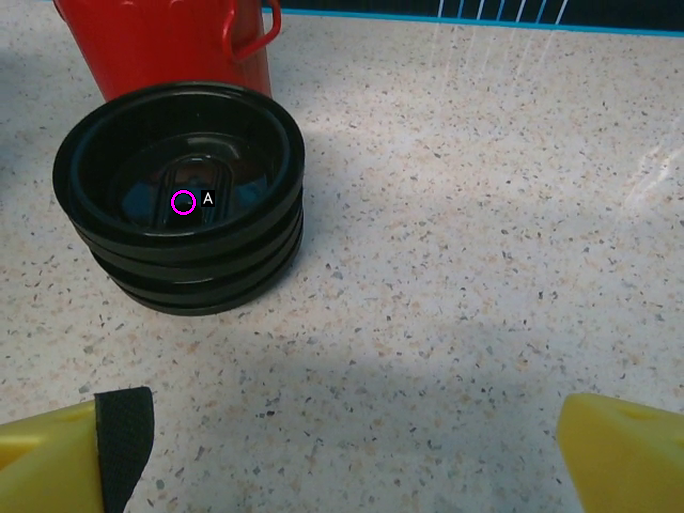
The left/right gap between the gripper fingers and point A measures 64 mm to the left.
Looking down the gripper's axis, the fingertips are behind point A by 87 mm.
